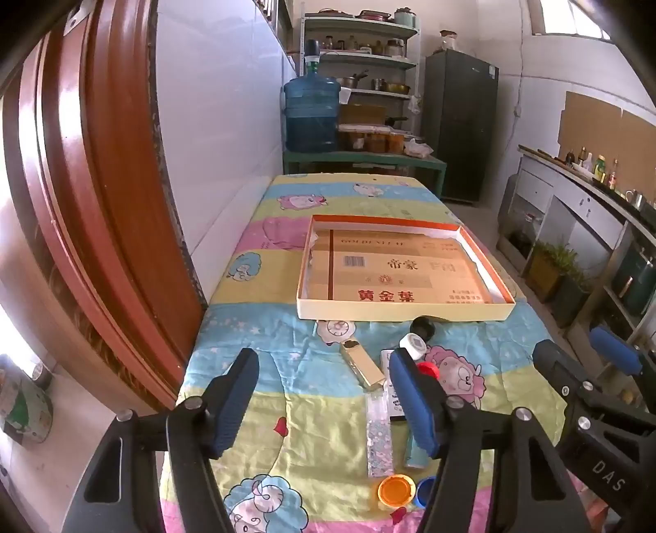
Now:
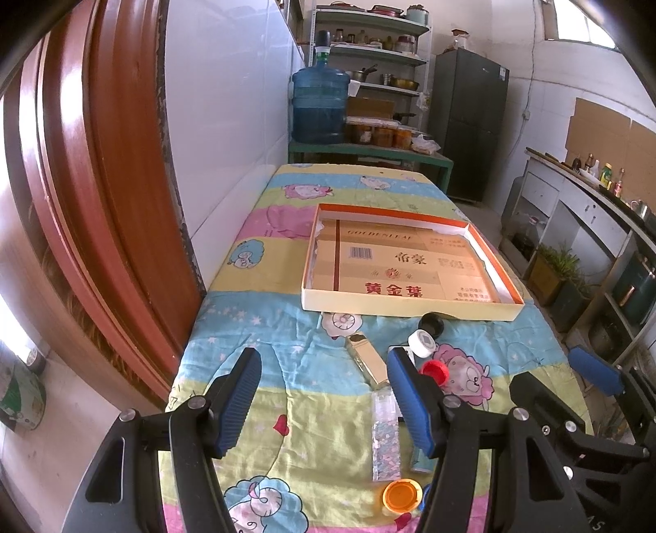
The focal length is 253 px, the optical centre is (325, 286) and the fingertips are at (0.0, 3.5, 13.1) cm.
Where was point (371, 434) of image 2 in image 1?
[365, 433]
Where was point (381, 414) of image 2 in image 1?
[374, 414]
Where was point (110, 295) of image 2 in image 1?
[116, 310]
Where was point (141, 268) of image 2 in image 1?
[146, 284]
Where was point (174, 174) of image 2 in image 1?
[172, 195]
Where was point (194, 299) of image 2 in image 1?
[196, 312]
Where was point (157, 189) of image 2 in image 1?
[157, 210]
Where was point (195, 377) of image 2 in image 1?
[200, 385]
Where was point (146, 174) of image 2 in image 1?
[146, 197]
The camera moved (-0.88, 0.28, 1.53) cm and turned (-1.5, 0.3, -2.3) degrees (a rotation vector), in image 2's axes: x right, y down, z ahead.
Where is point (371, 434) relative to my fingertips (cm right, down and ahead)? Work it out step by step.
In image 1: (365, 433)
Lens distortion: too large to triangulate
Estimated depth ≈ 18.4 cm
Right of the camera ≈ 3.9 cm
Down from the camera ≈ 12.5 cm
From the fingertips = (right, down, depth) − fingertips = (3.9, 12.5, 18.4) − (0.0, 3.5, 13.1) = (3.9, 9.0, 5.3) cm
Between the fingers? no
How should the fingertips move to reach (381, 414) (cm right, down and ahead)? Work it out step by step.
In image 1: (374, 414)
Lens distortion: too large to triangulate
Estimated depth ≈ 18.9 cm
Right of the camera ≈ 4.7 cm
Down from the camera ≈ 10.7 cm
From the fingertips = (right, down, depth) − fingertips = (4.7, 10.7, 18.9) − (0.0, 3.5, 13.1) = (4.7, 7.2, 5.8) cm
Between the fingers? no
